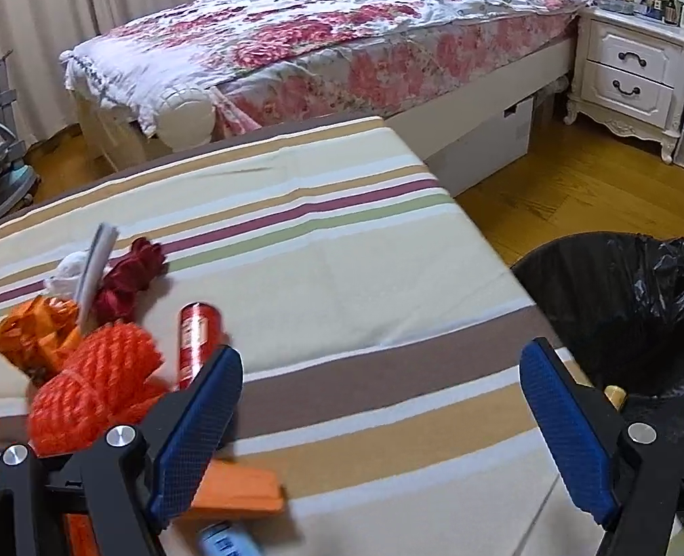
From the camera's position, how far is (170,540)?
138 millimetres

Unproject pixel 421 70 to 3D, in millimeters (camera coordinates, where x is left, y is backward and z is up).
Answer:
(-176, -845, 469)

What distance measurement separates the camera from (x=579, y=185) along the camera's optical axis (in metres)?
1.271

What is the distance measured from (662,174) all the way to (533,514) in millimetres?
1726

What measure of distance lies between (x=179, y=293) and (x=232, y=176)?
0.416 ft

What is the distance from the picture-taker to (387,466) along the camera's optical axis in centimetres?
15.4

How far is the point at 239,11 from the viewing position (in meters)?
0.982

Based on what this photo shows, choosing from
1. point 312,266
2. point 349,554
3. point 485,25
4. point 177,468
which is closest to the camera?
point 177,468

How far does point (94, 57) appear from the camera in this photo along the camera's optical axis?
947mm

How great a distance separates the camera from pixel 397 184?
28.5 centimetres

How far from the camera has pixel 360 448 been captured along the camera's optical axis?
0.529 feet

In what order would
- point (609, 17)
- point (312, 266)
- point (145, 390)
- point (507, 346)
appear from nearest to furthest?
point (145, 390), point (507, 346), point (312, 266), point (609, 17)

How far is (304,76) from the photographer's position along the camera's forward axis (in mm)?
656

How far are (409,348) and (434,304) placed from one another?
29mm

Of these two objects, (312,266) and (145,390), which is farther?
(312,266)

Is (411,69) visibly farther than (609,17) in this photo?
No

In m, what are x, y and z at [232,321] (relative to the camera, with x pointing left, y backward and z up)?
(0.059, -0.218, -0.024)

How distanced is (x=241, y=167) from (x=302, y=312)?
0.567 feet

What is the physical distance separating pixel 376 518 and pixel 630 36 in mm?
1783

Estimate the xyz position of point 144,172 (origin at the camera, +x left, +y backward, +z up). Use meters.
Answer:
(0.192, -0.358, 0.096)

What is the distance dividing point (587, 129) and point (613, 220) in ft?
2.227

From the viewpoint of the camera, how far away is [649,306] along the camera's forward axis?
296mm

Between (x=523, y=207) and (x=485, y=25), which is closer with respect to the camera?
(x=485, y=25)
